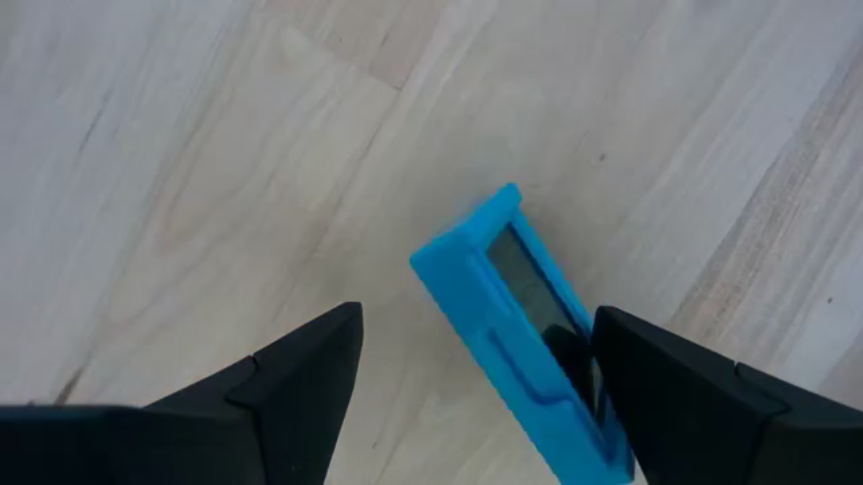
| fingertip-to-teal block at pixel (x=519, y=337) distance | 2.5cm |
